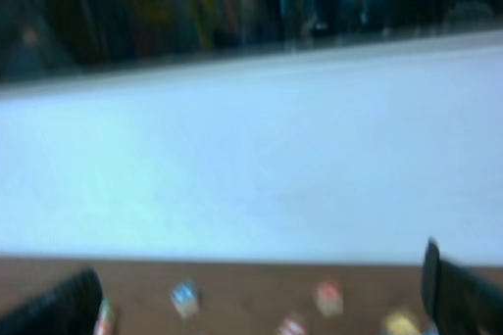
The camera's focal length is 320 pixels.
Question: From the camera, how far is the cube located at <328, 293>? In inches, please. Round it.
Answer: 20 in

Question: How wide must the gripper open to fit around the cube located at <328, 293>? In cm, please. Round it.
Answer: 4 cm

